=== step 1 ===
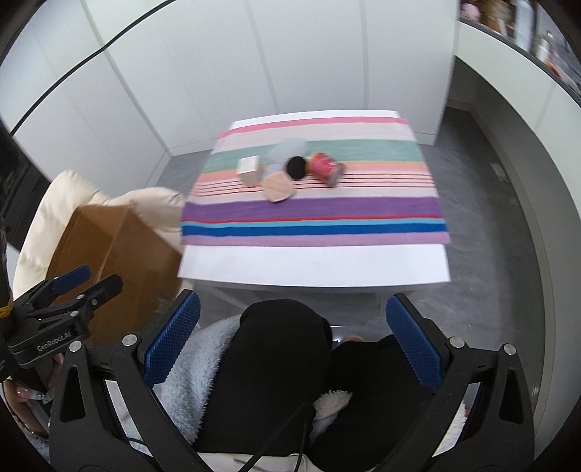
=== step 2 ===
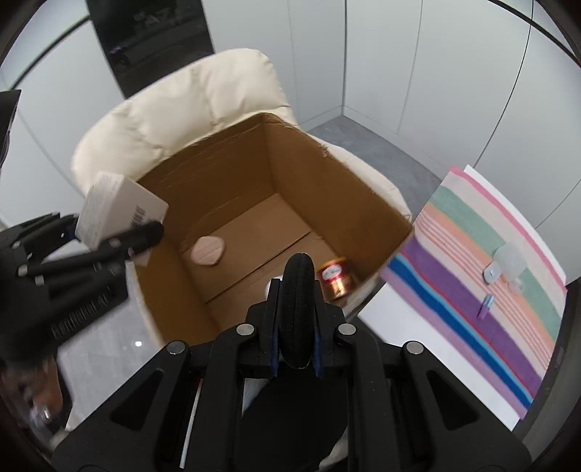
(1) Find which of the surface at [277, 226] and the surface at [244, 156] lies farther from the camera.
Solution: the surface at [277, 226]
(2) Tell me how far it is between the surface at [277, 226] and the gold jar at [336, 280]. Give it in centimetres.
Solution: 17.6 cm
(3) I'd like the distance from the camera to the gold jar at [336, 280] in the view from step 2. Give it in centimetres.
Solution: 35.5 cm
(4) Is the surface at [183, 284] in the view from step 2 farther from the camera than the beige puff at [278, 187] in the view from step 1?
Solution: no
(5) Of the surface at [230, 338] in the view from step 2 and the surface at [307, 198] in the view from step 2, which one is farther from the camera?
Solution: the surface at [307, 198] in the view from step 2
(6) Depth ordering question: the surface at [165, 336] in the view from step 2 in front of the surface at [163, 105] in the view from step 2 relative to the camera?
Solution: yes
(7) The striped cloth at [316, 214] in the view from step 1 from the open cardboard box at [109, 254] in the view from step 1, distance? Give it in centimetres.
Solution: 39.4 cm
